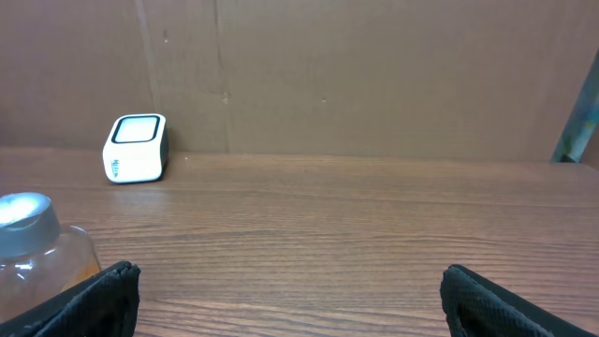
the silver cap at (x=30, y=226) L/R of the fingertips: left
the silver cap at (x=30, y=226) ahead of fingertips along the approach axis: 2.5 inches
